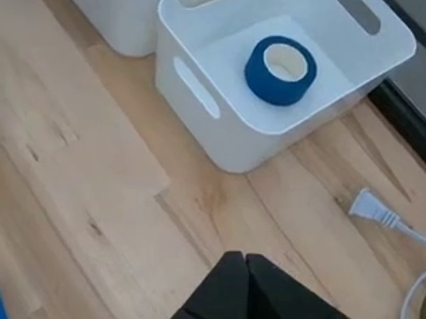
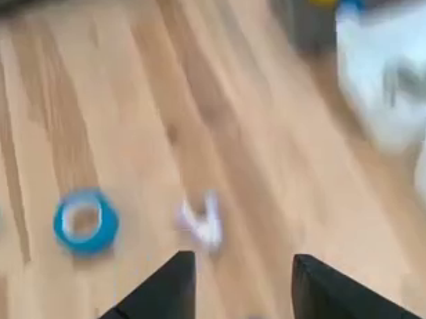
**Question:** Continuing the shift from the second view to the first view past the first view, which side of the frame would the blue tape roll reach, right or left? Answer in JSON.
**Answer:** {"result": "right"}

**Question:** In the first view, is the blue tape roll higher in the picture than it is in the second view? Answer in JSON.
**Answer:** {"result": "yes"}

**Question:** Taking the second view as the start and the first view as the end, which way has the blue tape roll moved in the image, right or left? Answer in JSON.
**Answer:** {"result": "right"}

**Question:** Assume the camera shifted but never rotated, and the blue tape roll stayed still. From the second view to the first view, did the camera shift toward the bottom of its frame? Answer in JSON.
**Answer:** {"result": "yes"}

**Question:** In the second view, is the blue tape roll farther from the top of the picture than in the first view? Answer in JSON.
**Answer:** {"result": "yes"}

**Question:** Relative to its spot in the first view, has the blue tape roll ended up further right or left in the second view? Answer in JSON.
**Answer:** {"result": "left"}

